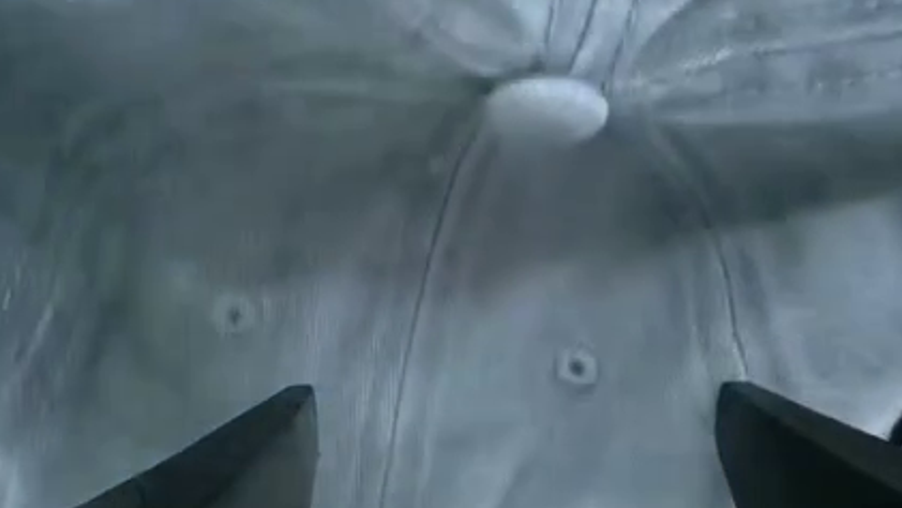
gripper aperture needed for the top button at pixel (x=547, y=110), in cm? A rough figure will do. approximately 1 cm
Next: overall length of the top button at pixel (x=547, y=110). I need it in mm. approximately 19 mm
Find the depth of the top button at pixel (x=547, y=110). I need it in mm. approximately 111 mm
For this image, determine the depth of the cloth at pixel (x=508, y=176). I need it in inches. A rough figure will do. approximately 5 in
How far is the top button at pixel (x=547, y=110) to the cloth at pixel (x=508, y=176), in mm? approximately 13 mm
